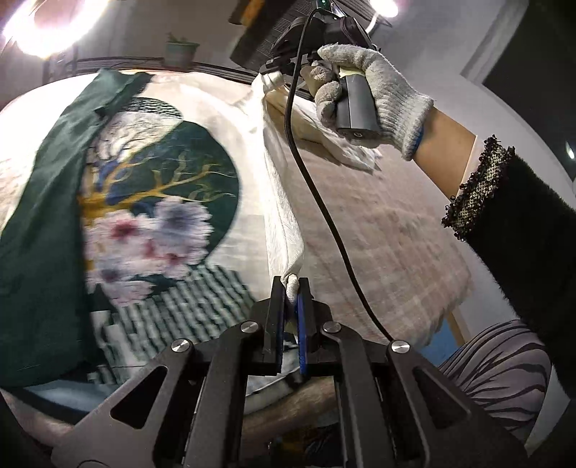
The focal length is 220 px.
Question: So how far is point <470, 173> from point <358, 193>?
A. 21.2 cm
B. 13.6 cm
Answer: A

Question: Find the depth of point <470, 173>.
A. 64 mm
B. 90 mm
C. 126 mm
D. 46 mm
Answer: C

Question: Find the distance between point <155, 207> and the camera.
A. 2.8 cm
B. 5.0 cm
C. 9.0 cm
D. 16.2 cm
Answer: D

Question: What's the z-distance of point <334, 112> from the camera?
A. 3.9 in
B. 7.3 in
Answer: B

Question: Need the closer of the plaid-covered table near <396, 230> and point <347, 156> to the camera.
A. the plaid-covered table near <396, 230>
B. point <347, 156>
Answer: A

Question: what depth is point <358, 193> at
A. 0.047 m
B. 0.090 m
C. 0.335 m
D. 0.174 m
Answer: C

